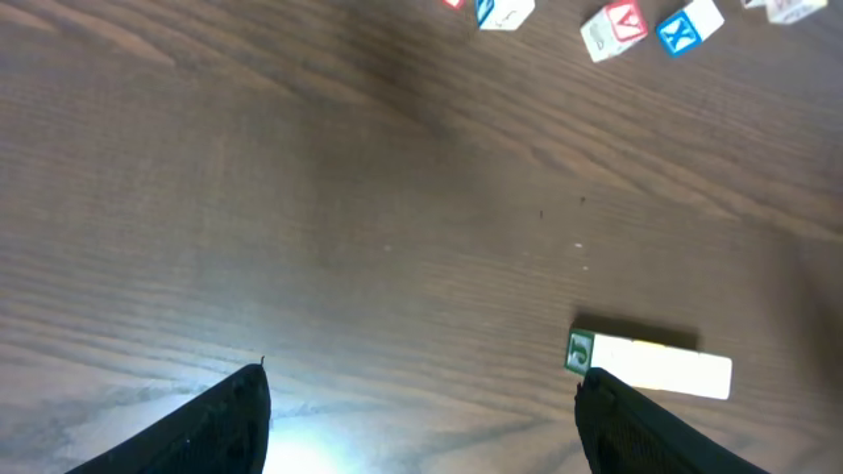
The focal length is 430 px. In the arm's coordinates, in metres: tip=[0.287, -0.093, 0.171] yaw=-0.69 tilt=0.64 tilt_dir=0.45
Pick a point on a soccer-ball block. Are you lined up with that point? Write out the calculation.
Soccer-ball block: pixel (613, 30)
Where the gripper would land, going straight down: (335, 322)
Error right in the picture ≈ 0.187 m
Error up in the picture ≈ 0.210 m
Picture right, in the arm's axes = (cos(yaw), sin(yaw)) = (cos(-0.69), sin(-0.69)) = (0.771, -0.637)
Picture up, in the arm's axes = (-sin(yaw), cos(yaw)) = (0.637, 0.771)
Move = error right × picture right + error up × picture up = 0.187 × (0.771, -0.637) + 0.210 × (0.637, 0.771) = (0.278, 0.043) m
Target = tip + move = (0.287, -0.093) + (0.278, 0.043) = (0.565, -0.050) m
Length of the move = √(0.278² + 0.043²) = 0.281 m
Lined up (within 0.02 m)? 0.281 ≥ 0.02, so no
